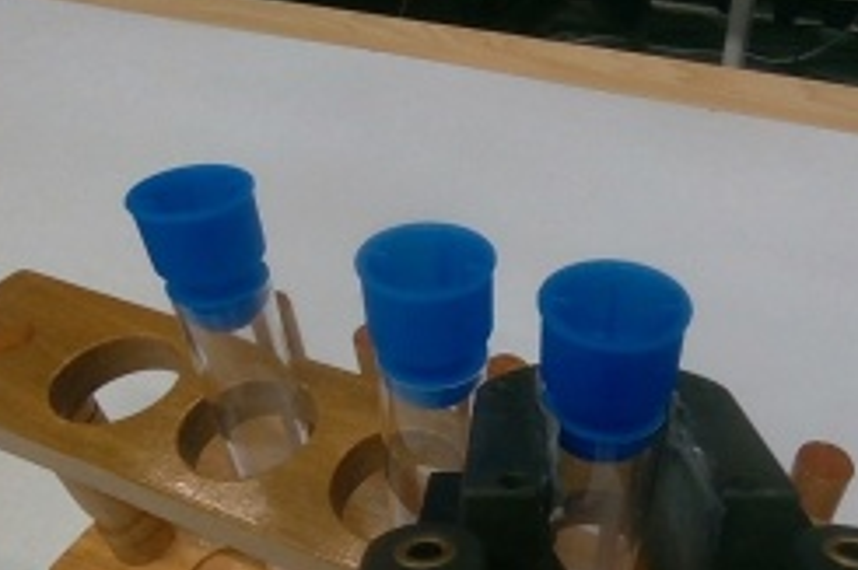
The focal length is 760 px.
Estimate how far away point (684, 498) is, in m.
0.078
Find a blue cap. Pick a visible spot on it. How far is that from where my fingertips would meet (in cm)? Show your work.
Where the fingertips would meet: at (580, 438), depth ≈ 11.2 cm
Blue cap: at (611, 302), depth ≈ 6.9 cm
Forward = object depth − fingertip depth = 6.9 − 11.2 = -4.3 cm
Right of the fingertips ≈ -0.1 cm
Down from the fingertips ≈ -1.5 cm
Straight-line distance = √(forward² + right² + down²) = √((-4.3)² + (-0.1)² + (-1.5)²) = 4.6 cm
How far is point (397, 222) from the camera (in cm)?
31.8
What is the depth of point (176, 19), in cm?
48.3
